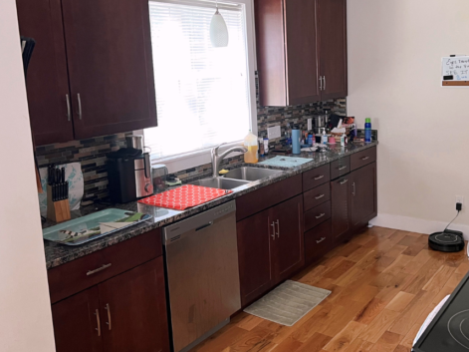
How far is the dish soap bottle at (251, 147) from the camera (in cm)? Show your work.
Opposite edges: (250, 130), (251, 163)
Real size ≈ 25.9 cm
Size in pixels = √((251 - 250)² + (163 - 130)²) = 33 px
Focal length ≈ 480 px
Depth = focal length · real size / size in pixels = 480 · 25.9 / 33 = 376.7 cm
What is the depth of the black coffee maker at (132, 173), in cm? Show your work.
Opposite edges: (130, 135), (130, 202)
Real size ≈ 37.7 cm
Size in pixels = 202 - 135 = 67 px
Depth = focal length · real size / size in pixels = 480 · 37.7 / 67 = 270.1 cm
